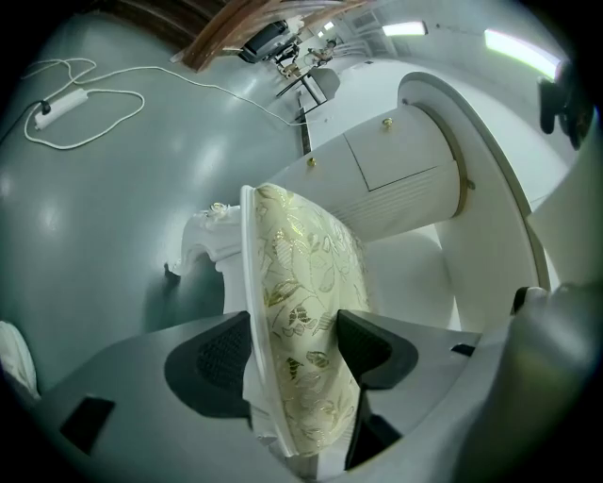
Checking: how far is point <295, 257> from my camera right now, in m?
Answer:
0.097 meters
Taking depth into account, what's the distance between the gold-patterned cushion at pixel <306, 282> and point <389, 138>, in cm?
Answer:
38.8 centimeters
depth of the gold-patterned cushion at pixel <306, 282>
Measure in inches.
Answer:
3.8 inches
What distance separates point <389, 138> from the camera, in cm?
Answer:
26.7 centimeters
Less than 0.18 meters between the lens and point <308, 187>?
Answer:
Nope
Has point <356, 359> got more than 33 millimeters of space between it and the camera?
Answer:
Yep
